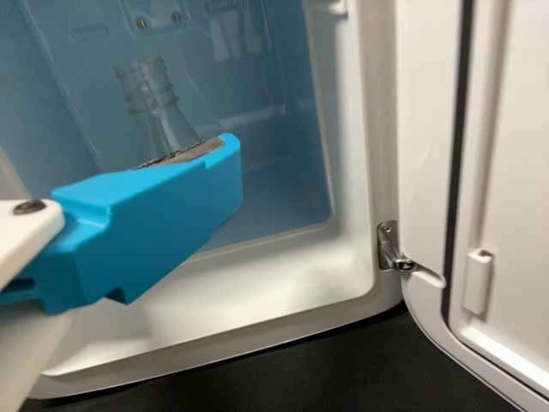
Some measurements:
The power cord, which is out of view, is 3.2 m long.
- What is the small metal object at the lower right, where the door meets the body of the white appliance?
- It is a metal hinge.
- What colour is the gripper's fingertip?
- The gripper's fingertip is bright blue.
- Depth reading at the spot at 429,107?
- 16.0 centimeters
- whats closer to the camera the spot at 453,46 or the spot at 86,334
- the spot at 453,46
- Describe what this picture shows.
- A blue and white gripper reaches toward a clear bottle inside an open white mini fridge with a blue-grey interior.
- Estimate the camera's range to the hinge seen at 396,258.
- 21.1 centimeters
- What's the camera's distance to the spot at 497,229?
- 16.2 centimeters
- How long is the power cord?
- The power cord is 3.2 m long.
